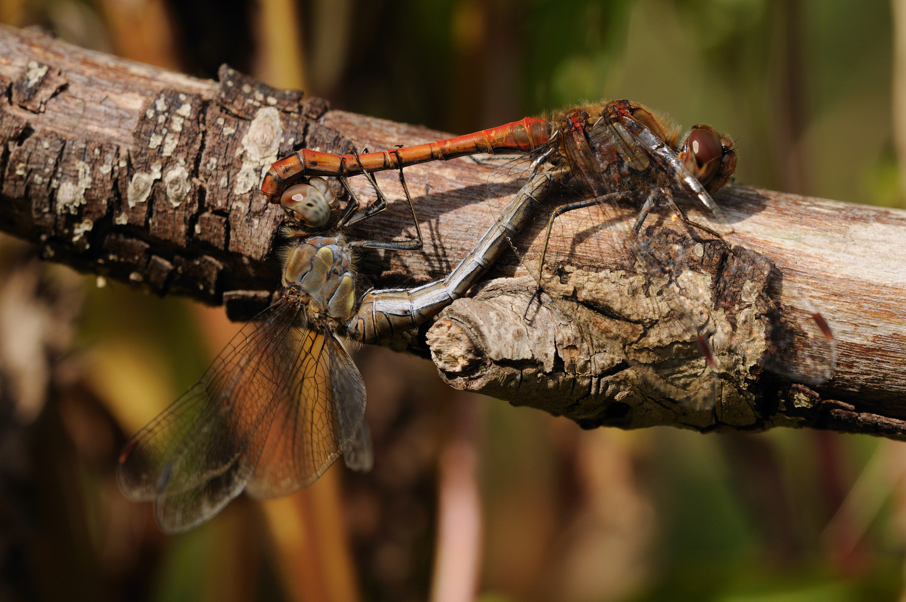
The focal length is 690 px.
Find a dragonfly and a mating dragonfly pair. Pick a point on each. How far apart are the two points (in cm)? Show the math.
Dragonfly: at (651, 186), depth: about 5.9 cm
Mating dragonfly pair: at (324, 296), depth: about 5.9 cm
Difference in the image plane: about 2.9 cm
Depth difference = 5.9 - 5.9 = 0.0 cm
Straight-line distance = sqrt(difference in the image plane^2 + depth difference^2) = sqrt(2.9^2 + 0.0^2) = 2.9 cm
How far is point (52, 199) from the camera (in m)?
0.053
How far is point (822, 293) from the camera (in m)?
0.049
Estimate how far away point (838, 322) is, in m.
0.048
